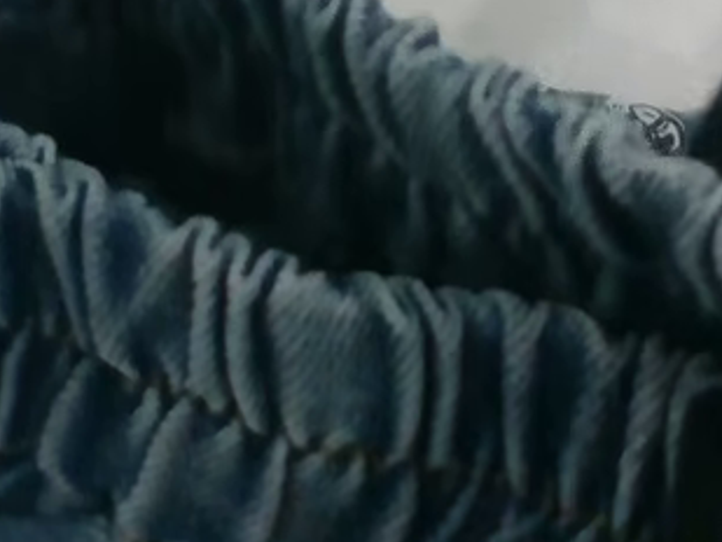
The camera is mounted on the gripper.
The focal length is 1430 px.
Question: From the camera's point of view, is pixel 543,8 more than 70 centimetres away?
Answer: No.

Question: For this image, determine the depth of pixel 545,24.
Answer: 45.2 centimetres.

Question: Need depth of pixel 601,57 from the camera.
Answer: 44.8 centimetres.

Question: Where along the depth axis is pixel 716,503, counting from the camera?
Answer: 10.8 centimetres.

